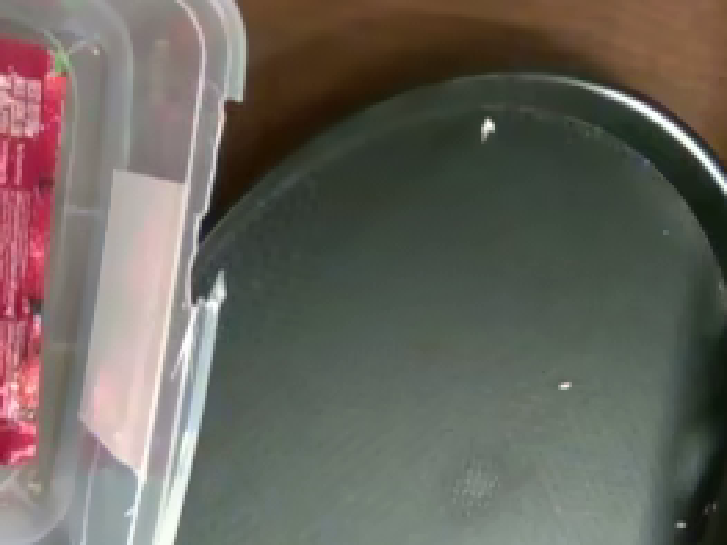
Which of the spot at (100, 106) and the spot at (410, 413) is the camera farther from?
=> The spot at (410, 413)
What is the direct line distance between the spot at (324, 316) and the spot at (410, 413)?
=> 6.1cm
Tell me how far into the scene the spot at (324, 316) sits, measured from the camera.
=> 35.5cm
